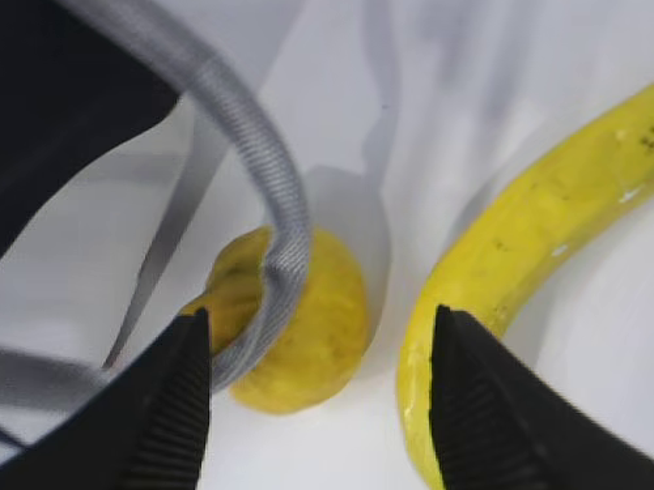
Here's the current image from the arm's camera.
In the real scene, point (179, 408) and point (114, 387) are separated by 12 millimeters, point to point.
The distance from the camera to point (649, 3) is 259 millimeters.
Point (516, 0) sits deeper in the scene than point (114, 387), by 194 millimeters.
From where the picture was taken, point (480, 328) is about 109 millimeters away.
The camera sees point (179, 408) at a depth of 99 millimeters.
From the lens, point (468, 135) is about 283 millimeters away.
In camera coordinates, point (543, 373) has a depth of 254 millimeters.
